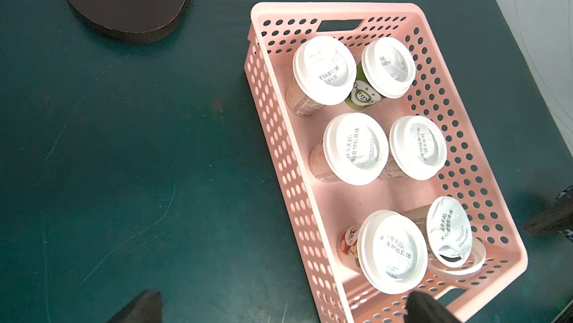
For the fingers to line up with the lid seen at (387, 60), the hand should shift 0.124 metres to the right.
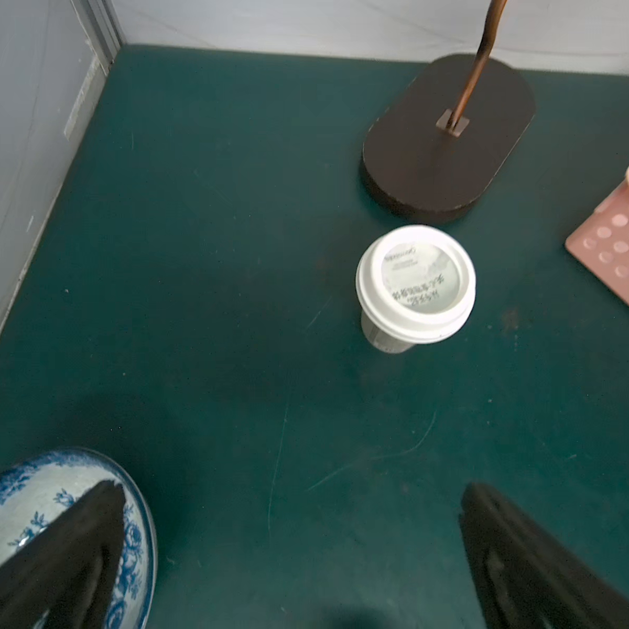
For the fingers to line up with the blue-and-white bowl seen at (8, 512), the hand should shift 0.167 metres to the left.
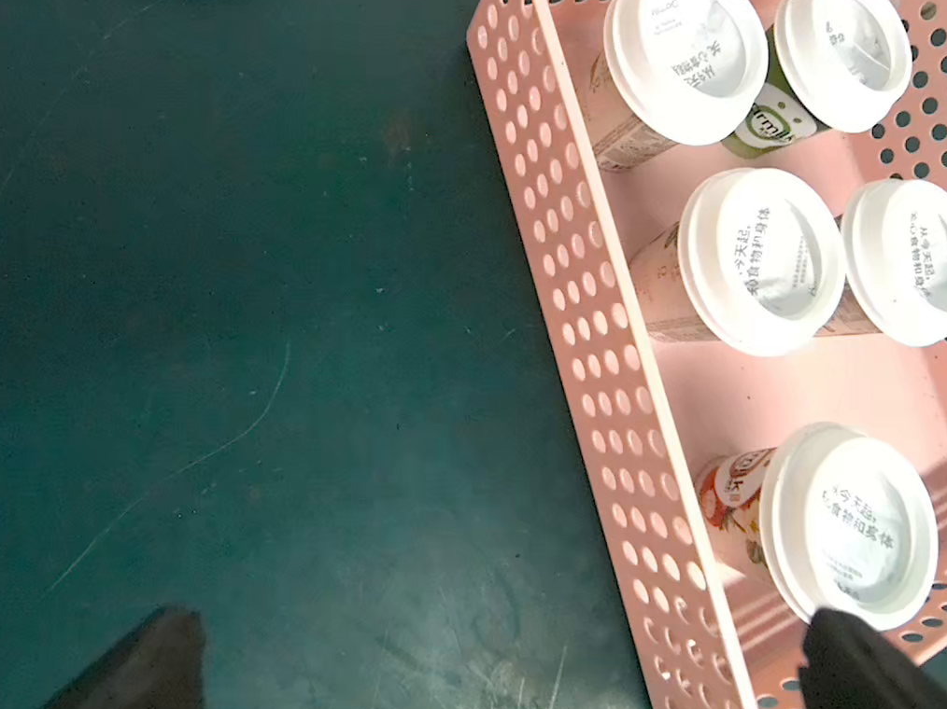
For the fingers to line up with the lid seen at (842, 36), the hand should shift 0.157 metres to the right.
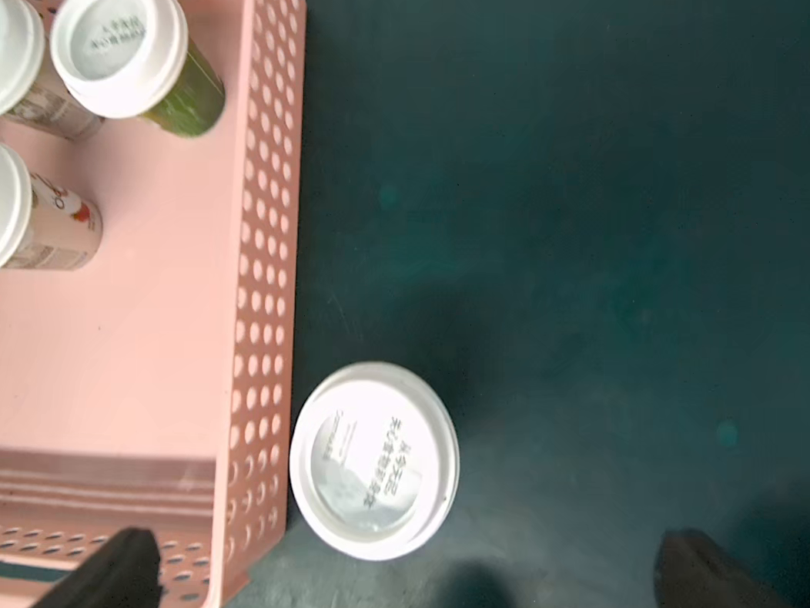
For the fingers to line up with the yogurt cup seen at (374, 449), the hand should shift 0.011 metres to the left.
